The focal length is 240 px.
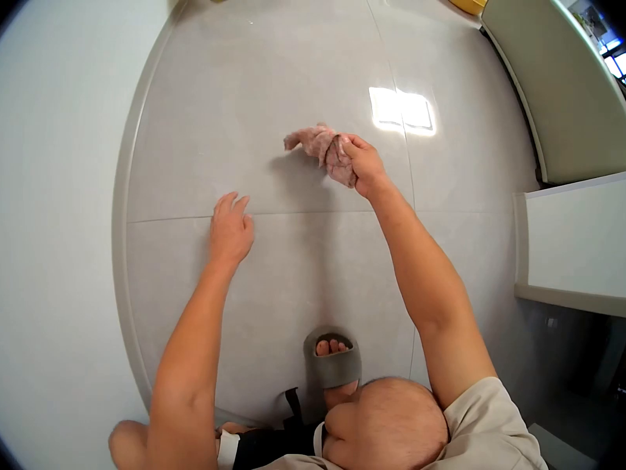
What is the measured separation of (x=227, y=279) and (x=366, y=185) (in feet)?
0.96

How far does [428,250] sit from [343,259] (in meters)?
0.25

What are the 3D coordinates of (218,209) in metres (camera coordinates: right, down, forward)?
(-0.187, -0.050, 0.450)

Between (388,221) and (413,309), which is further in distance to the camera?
(388,221)

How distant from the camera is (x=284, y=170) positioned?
0.56 meters

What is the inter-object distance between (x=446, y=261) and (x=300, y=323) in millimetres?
370

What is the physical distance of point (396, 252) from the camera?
14.60 inches

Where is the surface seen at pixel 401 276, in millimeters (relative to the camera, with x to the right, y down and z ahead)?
(143, 67, 364)

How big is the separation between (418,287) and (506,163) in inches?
29.74

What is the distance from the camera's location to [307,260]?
1.787 feet

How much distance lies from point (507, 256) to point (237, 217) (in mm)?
821

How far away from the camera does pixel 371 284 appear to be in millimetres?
545

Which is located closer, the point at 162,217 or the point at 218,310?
the point at 218,310

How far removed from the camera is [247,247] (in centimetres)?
44.1

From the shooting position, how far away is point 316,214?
549 millimetres

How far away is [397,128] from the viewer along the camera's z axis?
0.59 metres

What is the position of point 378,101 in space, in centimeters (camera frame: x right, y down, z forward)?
(18.6, -37.6, 58.7)

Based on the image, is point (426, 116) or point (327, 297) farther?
point (426, 116)

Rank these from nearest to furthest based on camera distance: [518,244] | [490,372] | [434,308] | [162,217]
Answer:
[490,372]
[434,308]
[162,217]
[518,244]

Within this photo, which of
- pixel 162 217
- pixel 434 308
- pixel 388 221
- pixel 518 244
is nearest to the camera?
pixel 434 308

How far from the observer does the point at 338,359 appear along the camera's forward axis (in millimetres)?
493

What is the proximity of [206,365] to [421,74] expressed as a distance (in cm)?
100.4

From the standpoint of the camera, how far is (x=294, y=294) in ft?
1.80
